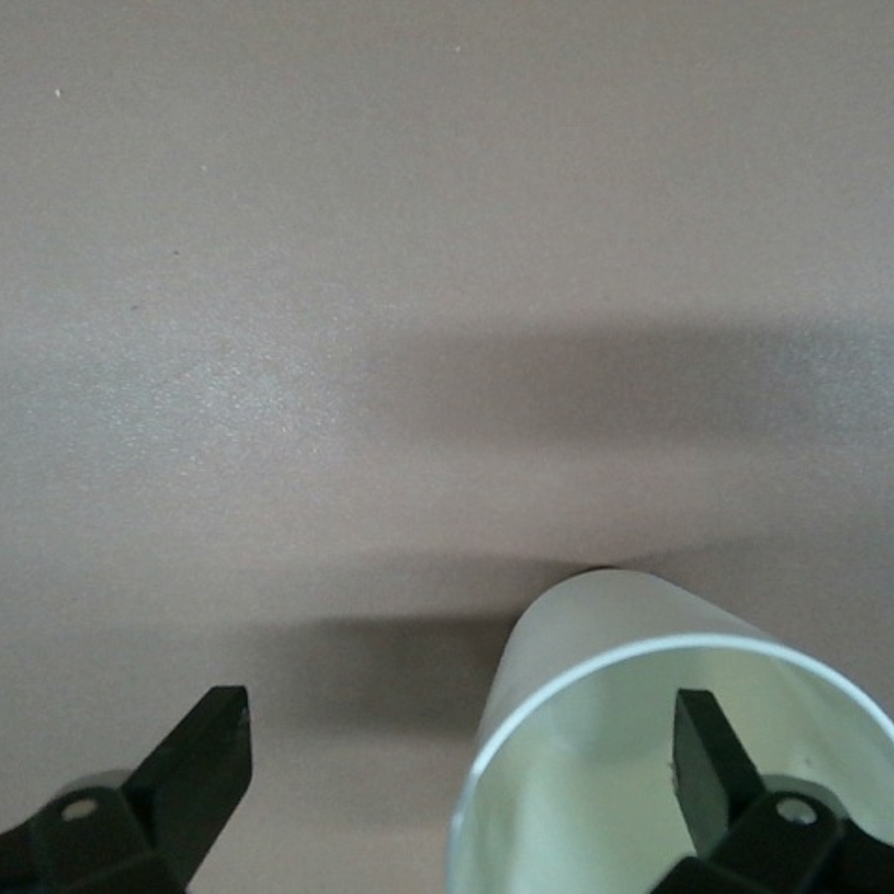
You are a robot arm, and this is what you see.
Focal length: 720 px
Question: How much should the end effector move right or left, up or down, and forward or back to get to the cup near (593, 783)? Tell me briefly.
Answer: It needs 33 mm to the right, 29 mm down and 27 mm forward.

